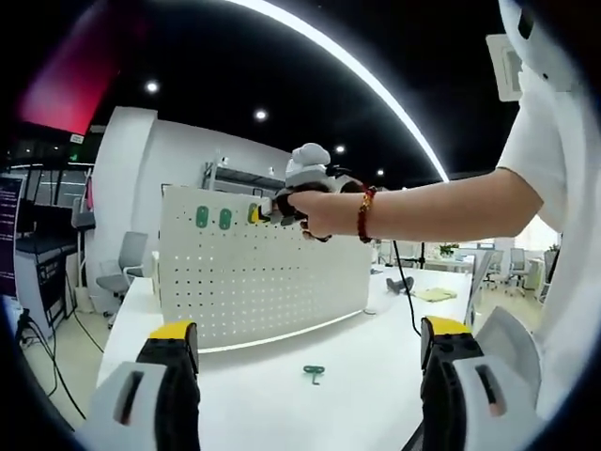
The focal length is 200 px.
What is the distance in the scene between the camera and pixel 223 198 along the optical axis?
399mm

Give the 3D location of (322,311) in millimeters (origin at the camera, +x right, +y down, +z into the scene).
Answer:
(54, 261, 597)

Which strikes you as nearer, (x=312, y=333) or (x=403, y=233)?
(x=403, y=233)

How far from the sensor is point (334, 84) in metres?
2.050

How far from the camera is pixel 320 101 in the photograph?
243.4 centimetres

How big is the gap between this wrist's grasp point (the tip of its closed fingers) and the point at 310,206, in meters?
0.176

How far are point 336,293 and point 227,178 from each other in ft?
8.077

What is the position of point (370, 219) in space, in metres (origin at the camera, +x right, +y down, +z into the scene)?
(0.072, -0.012, 0.213)

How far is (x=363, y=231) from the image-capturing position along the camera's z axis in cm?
22.1

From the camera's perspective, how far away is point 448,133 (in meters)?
2.604

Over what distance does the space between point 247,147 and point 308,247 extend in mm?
2964

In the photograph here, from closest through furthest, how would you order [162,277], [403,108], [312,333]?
[162,277] < [312,333] < [403,108]

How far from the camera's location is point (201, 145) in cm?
246.7

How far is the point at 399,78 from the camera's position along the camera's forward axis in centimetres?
171.4

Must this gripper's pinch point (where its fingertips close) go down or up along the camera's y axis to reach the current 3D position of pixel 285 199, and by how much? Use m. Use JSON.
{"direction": "up", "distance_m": 0.099}

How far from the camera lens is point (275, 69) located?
1.793 meters

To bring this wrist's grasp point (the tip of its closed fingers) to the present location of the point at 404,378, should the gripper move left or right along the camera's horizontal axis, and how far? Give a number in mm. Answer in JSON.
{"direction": "right", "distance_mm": 213}

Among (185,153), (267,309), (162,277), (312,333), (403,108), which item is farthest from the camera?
(185,153)

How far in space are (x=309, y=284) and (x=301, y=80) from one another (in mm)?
2502

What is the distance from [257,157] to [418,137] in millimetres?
2599

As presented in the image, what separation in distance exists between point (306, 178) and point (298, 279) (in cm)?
31.6

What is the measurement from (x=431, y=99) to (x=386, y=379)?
3.120 m

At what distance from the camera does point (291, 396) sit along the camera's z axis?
26.3 centimetres

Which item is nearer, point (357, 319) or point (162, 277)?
point (162, 277)

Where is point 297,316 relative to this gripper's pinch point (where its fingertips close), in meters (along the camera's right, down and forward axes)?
(-0.022, 0.197, 0.408)

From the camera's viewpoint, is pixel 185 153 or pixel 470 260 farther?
pixel 470 260

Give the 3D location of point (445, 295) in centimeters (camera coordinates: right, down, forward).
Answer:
(75.9, 35.5, 83.8)
